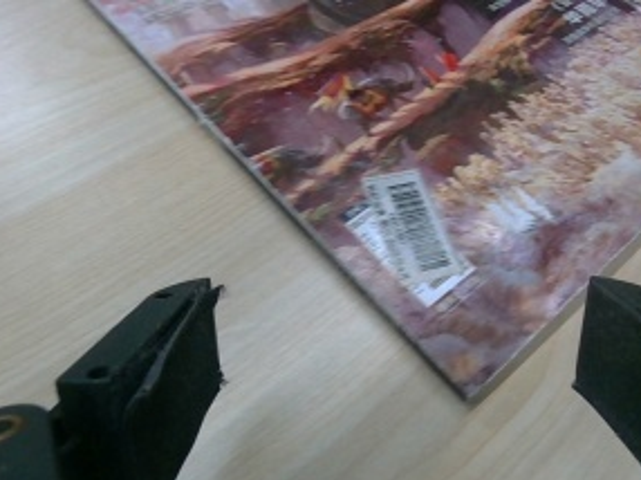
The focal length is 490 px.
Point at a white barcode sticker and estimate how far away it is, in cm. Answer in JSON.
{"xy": [422, 256], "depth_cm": 14.3}
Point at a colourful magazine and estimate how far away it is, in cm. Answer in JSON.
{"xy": [478, 137], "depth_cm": 16.9}
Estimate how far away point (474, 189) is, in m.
0.157
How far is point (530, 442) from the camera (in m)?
0.125
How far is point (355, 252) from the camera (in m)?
0.144
